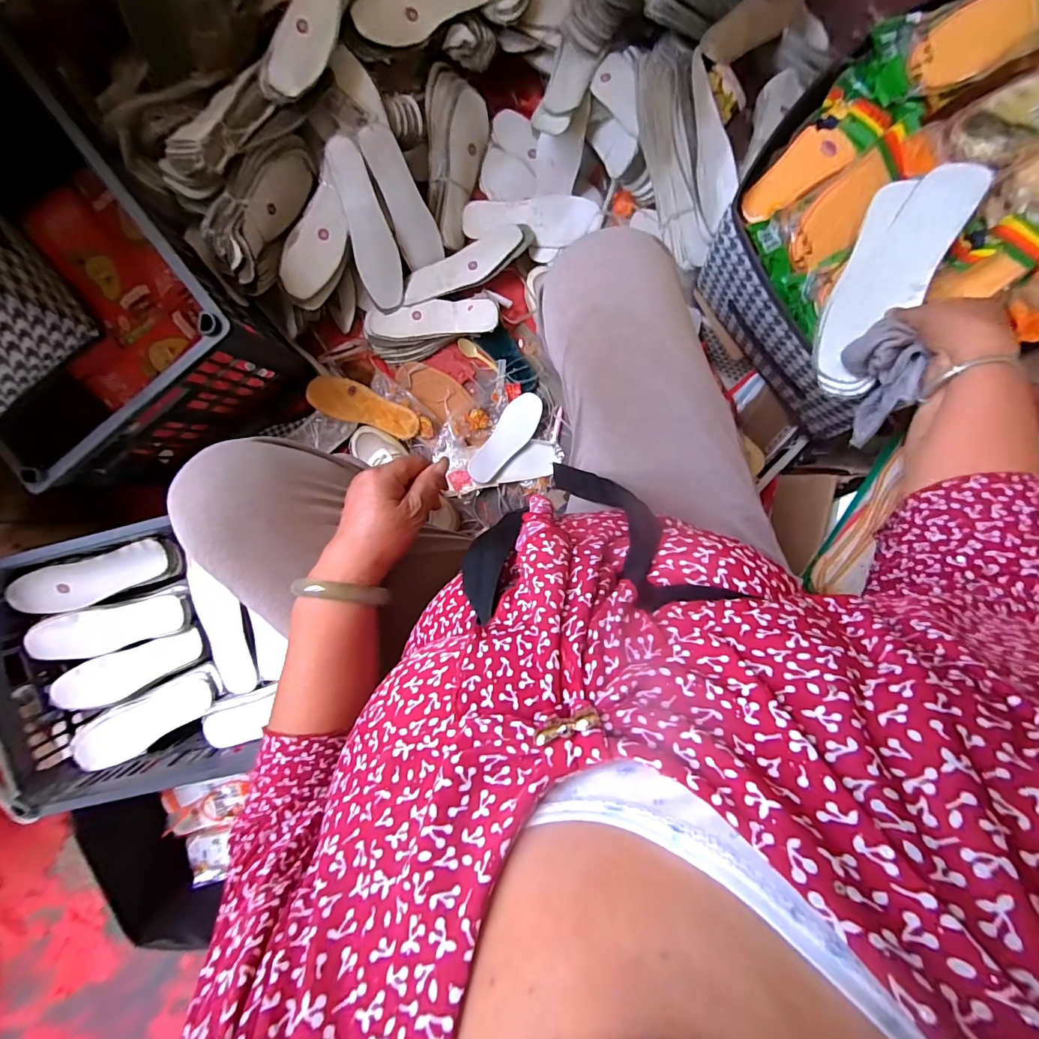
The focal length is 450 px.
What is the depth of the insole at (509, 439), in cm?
78.4
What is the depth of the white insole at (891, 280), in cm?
44.7
